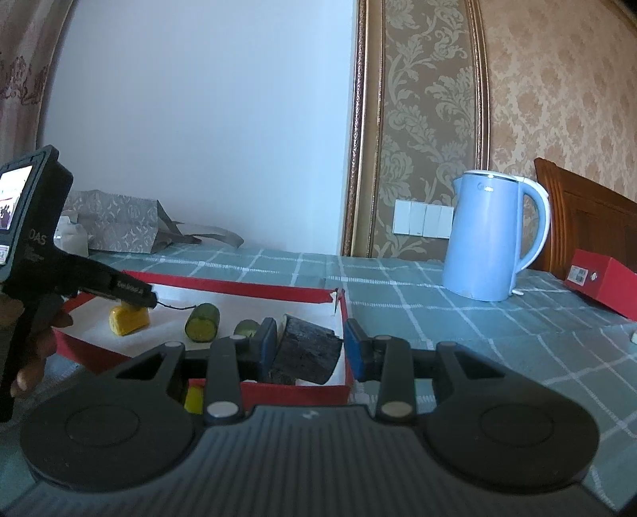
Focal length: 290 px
Hey, which is nearer the camera, the surface at <325, 292> or the surface at <381, 45>?
the surface at <325, 292>
Would you say the surface at <63, 322> lies more than 9.4 cm from where the camera is? Yes or no?
yes
Tell me if the surface at <134, 296> is beyond 40 cm from the camera. Yes or no?
no
What's the straight distance from the surface at <325, 292> over to the surface at <134, 296>?
23.2 cm
